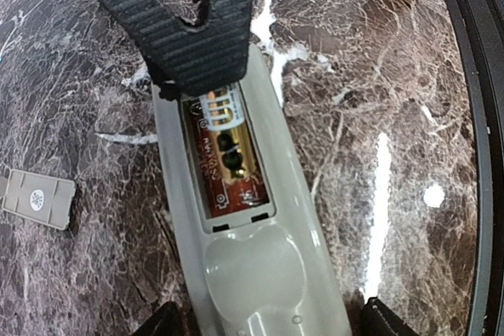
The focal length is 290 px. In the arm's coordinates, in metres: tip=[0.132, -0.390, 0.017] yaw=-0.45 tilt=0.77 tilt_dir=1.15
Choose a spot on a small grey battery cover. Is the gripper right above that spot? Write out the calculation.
Small grey battery cover: at (38, 198)
Going straight down, the gripper lands at: (272, 316)
Gap right in the image: about -0.116 m
Gap up in the image: about 0.042 m
Image right, in the arm's axes = (cos(yaw), sin(yaw)) = (cos(-0.45), sin(-0.45)) = (0.900, -0.435)
Image up, in the arm's axes = (-sin(yaw), cos(yaw)) = (0.435, 0.900)
Move = gap right * image right + gap up * image up = -0.116 * (0.900, -0.435) + 0.042 * (0.435, 0.900) = (-0.086, 0.088) m
Target = tip + move = (0.132, -0.390) + (-0.086, 0.088) = (0.046, -0.302) m
Distance to move = sqrt((-0.086)^2 + 0.088^2) = 0.123 m
Lined up (within 0.02 m)? 0.123 >= 0.02, so no
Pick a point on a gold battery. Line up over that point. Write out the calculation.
Gold battery: at (222, 105)
Going straight down, the gripper lands at: (272, 316)
Gap right in the image: about -0.010 m
Gap up in the image: about 0.056 m
Image right, in the arm's axes = (cos(yaw), sin(yaw)) = (cos(-0.45), sin(-0.45)) = (0.900, -0.435)
Image up, in the arm's axes = (-sin(yaw), cos(yaw)) = (0.435, 0.900)
Move = gap right * image right + gap up * image up = -0.010 * (0.900, -0.435) + 0.056 * (0.435, 0.900) = (0.015, 0.055) m
Target = tip + move = (0.132, -0.390) + (0.015, 0.055) = (0.147, -0.335) m
Distance to move = sqrt(0.015^2 + 0.055^2) = 0.057 m
Lined up to begin with (within 0.02 m)? 0.057 >= 0.02, so no
